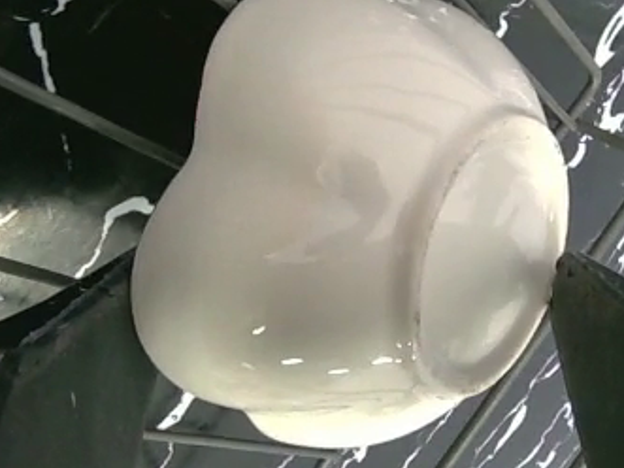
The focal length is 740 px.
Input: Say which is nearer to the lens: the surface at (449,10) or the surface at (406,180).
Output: The surface at (406,180).
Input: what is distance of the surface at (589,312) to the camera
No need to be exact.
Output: 12 cm.
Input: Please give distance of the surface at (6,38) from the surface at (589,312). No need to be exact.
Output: 11 cm.
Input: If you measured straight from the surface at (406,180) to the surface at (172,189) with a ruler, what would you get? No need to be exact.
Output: 4 cm.
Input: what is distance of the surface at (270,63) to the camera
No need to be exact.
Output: 12 cm.
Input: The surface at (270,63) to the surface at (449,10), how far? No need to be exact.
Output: 4 cm.
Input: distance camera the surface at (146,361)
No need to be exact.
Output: 14 cm.
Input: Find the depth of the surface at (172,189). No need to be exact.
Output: 13 cm.
